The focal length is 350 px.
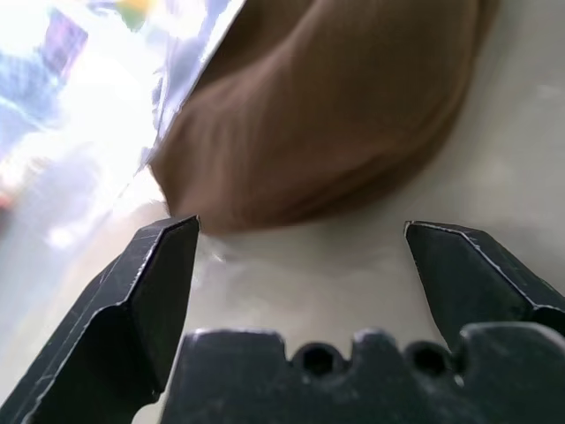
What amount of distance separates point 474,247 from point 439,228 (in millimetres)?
13

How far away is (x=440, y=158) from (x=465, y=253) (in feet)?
0.126

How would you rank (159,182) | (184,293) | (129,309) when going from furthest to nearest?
(159,182) → (184,293) → (129,309)

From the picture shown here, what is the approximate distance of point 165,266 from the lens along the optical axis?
7.3cm

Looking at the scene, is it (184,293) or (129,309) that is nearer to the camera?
(129,309)

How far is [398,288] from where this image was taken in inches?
3.95

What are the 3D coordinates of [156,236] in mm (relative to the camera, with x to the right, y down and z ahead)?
(-26, 5, 75)

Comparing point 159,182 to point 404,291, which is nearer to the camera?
point 404,291

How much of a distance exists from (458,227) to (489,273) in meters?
0.016

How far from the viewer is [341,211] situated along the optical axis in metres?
0.109

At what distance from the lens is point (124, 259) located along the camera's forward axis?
6.9 cm

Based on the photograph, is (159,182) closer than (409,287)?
No

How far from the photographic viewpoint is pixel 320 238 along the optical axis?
11.9 centimetres

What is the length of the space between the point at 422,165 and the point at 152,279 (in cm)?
8.2

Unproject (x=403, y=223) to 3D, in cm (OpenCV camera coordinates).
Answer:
(3.8, 0.4, 10.4)

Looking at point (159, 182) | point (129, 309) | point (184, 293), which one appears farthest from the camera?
point (159, 182)

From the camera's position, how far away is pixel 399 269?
0.335 feet

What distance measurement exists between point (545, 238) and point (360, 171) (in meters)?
0.049

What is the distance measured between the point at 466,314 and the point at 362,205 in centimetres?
4.2

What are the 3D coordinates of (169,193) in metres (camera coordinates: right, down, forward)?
(-0.045, -0.007, 0.148)

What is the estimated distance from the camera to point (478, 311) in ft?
0.237

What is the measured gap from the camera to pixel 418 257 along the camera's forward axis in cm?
9.8

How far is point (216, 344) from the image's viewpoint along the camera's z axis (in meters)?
0.056
